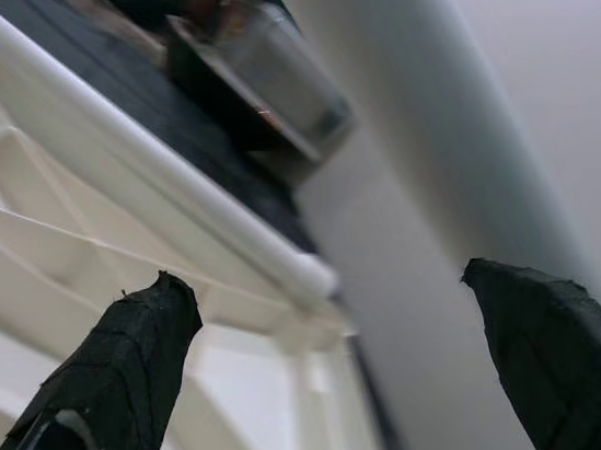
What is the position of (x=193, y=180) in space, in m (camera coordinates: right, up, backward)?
(-0.080, 0.033, -0.334)

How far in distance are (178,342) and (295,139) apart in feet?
2.562

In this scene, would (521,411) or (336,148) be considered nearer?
(521,411)

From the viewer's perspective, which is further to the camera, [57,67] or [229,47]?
[229,47]

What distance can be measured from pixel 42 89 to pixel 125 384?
273mm

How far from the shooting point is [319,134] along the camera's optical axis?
2.894ft

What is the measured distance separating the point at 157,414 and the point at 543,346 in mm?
69

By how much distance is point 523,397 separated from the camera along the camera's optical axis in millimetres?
81

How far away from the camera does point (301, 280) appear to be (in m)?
0.405

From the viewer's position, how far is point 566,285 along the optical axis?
7.9 cm

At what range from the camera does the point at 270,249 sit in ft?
1.242

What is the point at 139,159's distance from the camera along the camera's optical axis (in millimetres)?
315

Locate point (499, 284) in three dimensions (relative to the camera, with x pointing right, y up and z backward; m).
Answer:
(0.041, -0.012, -0.092)

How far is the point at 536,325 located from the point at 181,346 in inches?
2.73

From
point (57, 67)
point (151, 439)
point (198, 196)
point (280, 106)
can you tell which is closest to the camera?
point (151, 439)

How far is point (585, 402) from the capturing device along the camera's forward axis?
66 millimetres

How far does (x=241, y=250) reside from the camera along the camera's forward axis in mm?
374

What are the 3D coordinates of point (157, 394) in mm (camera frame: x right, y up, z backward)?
(-26, -31, -79)

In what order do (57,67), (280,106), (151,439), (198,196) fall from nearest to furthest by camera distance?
(151,439) → (57,67) → (198,196) → (280,106)

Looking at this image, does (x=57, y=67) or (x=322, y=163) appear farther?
(x=322, y=163)

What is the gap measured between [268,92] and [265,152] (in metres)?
0.132

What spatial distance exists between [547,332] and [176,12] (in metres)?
1.052

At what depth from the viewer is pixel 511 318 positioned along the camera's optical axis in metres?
0.086
